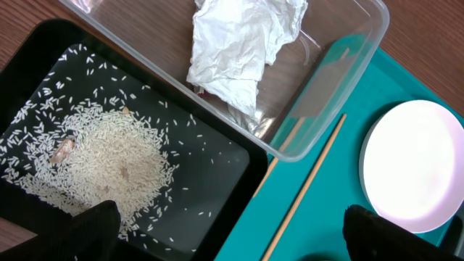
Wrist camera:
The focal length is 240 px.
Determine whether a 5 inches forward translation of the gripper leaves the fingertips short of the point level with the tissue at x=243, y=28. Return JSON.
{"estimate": true}
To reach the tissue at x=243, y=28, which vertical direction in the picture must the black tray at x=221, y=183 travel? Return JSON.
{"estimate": "up"}
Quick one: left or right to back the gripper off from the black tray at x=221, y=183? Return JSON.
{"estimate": "right"}
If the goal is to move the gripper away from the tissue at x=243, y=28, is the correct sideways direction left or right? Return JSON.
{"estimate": "left"}
